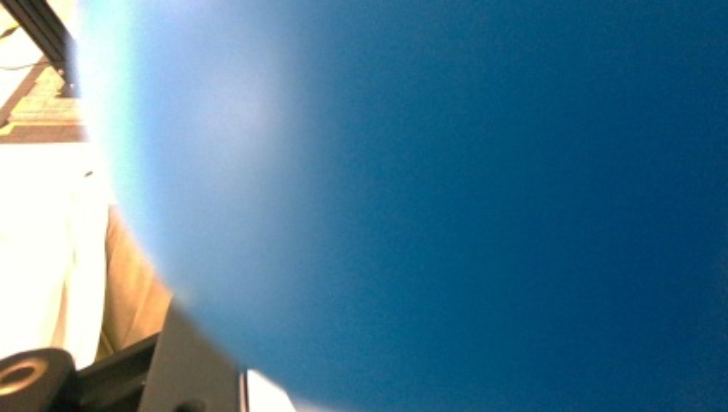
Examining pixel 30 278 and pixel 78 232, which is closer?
pixel 30 278

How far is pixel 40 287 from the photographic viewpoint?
0.279 metres

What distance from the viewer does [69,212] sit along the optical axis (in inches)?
13.77

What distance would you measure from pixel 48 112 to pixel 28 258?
1.091 metres

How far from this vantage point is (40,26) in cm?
95.7

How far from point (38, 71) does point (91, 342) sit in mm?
1355

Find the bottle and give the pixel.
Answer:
[430,198]

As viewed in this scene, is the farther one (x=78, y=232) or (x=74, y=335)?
(x=78, y=232)

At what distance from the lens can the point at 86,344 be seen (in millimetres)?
299

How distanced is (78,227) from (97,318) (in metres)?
0.090

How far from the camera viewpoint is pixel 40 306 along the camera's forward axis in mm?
274

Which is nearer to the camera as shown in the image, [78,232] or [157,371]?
[157,371]

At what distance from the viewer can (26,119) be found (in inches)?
42.32

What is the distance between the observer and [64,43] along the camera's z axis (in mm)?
1014

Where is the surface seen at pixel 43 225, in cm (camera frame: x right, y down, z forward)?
(-28.1, 1.8, 32.6)

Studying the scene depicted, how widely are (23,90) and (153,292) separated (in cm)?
125.5

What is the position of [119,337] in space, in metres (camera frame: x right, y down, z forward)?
(-0.223, 0.120, 0.338)

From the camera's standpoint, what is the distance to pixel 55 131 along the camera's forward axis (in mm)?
1048
